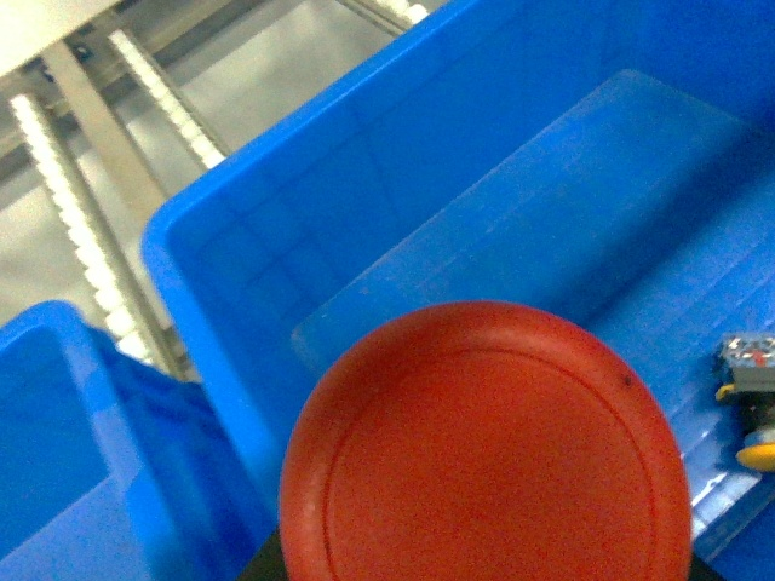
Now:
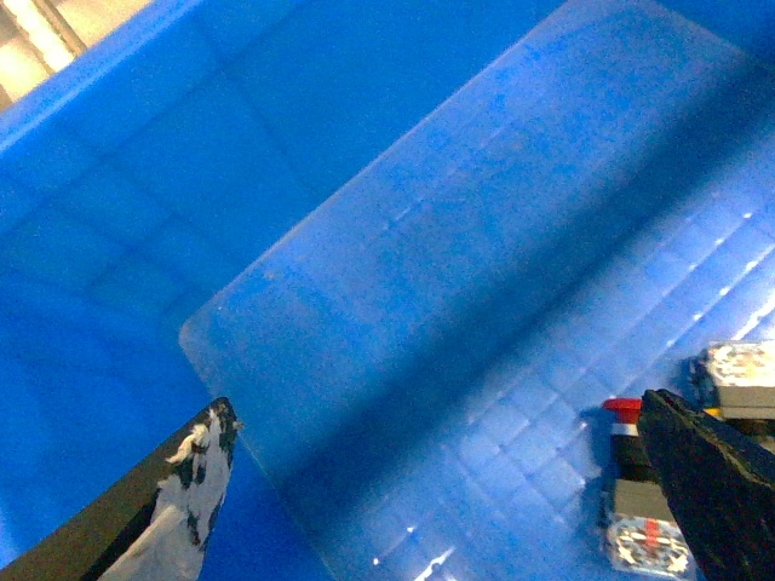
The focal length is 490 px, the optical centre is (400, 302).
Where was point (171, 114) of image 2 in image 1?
[324, 161]
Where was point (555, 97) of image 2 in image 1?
[592, 156]
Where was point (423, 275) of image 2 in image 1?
[488, 291]
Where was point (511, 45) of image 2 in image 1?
[555, 118]
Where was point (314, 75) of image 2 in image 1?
[415, 138]
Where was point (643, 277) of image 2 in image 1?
[670, 293]
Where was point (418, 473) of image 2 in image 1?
hidden
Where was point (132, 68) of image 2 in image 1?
[309, 130]
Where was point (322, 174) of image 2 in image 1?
[409, 213]
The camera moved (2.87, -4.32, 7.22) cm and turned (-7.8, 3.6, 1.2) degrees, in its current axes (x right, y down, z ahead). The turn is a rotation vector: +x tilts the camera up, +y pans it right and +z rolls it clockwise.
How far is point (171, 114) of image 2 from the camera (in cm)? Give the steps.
Match in image 1: (324, 161)
Lens distortion: small
With the camera's turn undone = (324, 161) rotated by (7.8, -3.6, -1.2) degrees = (283, 85)
Parallax in x = 283 - 171 = 112 px
Pixels from centre = 283 - 400 = -117 px
Depth = (focal length × move right - pixels from centre × move ahead) / parallax = (490 × 2.87 - (-117) × 7.22) / 112 = (1406.3 - (-844.74)) / 112 = 2251.04 / 112 = 20.1 cm
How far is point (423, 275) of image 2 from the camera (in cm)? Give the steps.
Match in image 1: (488, 291)
Lens distortion: small
With the camera's turn undone = (488, 291) rotated by (7.8, -3.6, -1.2) degrees = (456, 223)
Parallax in y = 223 - 275 = -52 px
Pixels from centre = 223 - 302 = -79 px
Depth = (focal length × move down - pixels from centre × move ahead) / parallax = (490 × (-4.32) - (-79) × 7.22) / (-52) = (-2116.8 - (-570.38)) / (-52) = -1546.42 / (-52) = 29.7 cm
